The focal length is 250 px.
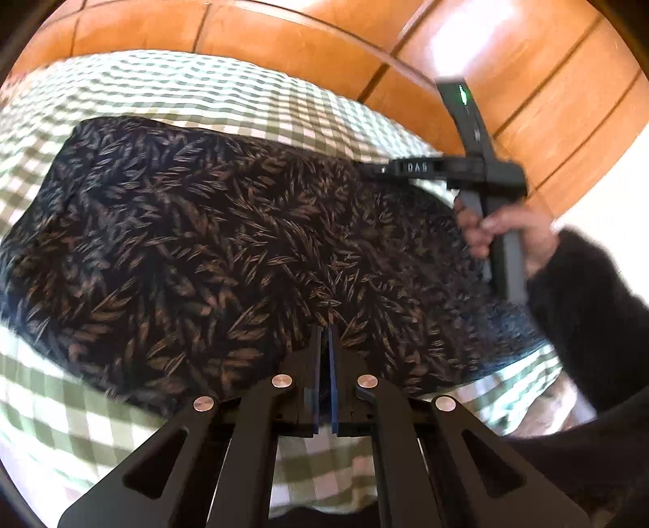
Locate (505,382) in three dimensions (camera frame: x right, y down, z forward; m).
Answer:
(0.226, 0.140, 0.229)

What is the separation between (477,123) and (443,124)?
1.520 ft

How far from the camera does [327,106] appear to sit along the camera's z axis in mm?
381

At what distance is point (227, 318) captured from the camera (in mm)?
120

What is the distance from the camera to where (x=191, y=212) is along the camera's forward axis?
136 millimetres

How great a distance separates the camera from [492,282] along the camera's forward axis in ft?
0.75

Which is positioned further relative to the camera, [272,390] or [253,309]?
[253,309]

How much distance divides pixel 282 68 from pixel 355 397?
1.890 ft

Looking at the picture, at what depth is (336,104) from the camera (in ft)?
1.34

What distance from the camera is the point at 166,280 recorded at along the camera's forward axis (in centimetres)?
11.2

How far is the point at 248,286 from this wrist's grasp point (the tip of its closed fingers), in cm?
4.9

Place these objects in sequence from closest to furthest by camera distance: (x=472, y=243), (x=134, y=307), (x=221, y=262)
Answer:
(x=134, y=307)
(x=221, y=262)
(x=472, y=243)

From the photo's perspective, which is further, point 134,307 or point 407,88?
point 407,88

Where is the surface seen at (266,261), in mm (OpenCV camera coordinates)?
(-34, -5, 145)

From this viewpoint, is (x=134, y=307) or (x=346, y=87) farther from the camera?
(x=346, y=87)

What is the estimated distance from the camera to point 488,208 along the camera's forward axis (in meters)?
0.19

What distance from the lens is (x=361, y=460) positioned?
4.78 inches

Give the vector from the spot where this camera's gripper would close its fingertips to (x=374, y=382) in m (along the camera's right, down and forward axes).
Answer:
(0.017, 0.004, -0.051)

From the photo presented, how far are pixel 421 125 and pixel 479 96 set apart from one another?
195 millimetres

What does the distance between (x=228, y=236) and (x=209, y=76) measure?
352 mm

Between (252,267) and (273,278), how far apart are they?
0.01 meters

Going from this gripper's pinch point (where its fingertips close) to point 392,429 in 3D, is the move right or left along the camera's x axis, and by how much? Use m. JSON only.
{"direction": "right", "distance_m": 0.019}

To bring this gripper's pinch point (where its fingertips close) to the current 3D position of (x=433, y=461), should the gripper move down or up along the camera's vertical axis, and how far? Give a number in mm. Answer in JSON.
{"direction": "down", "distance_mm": 23}

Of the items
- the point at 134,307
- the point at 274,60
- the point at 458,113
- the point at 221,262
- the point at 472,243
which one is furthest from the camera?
the point at 274,60

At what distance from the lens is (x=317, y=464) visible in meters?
0.11

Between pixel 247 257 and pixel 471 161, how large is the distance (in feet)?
0.68

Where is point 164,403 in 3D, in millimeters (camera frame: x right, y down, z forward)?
(-74, 61, 85)
